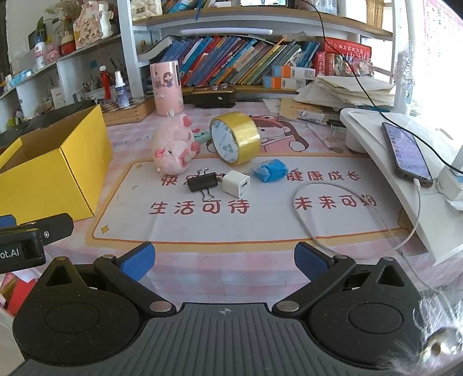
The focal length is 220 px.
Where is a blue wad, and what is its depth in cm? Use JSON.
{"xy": [270, 170], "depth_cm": 30.9}
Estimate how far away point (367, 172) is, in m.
0.329
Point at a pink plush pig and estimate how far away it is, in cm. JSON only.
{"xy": [174, 146], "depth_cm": 32.1}
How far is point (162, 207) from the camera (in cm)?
29.0
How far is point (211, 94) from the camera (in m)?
0.589
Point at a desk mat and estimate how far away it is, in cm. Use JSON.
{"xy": [260, 222], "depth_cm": 25.9}
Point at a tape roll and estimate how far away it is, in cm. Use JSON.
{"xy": [235, 138], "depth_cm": 30.6}
